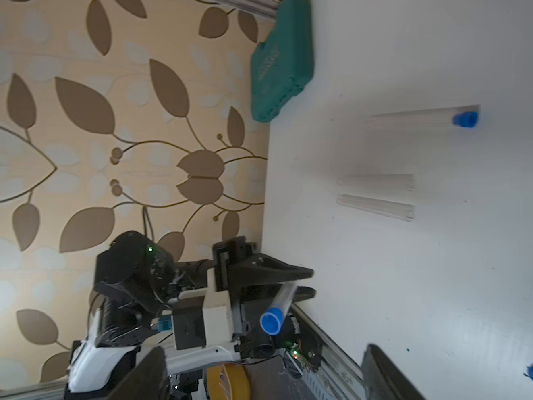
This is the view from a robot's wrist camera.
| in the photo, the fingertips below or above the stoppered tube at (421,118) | below |
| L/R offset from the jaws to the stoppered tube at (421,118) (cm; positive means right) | 20.6 |
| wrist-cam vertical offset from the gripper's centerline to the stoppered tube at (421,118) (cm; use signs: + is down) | -3.0 |
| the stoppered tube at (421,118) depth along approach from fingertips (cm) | 29.8 |
